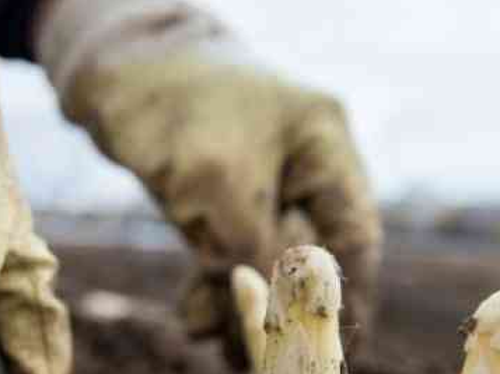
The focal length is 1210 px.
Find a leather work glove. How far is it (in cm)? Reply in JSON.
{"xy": [213, 142], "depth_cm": 49.4}
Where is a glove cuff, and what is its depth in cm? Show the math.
Position in the image: (122, 31)
Opposite edges: (38, 37), (220, 23)
Size in the image = √((220 - 38)² + (37 - 23)²) = 183 px
Physical size ≈ 8.0 cm
Depth = focal length × physical size / size in the image = 1210 × 8.0 / 183 = 52.9 cm
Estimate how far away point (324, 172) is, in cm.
52.2
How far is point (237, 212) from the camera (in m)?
0.501
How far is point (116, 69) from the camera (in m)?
0.509
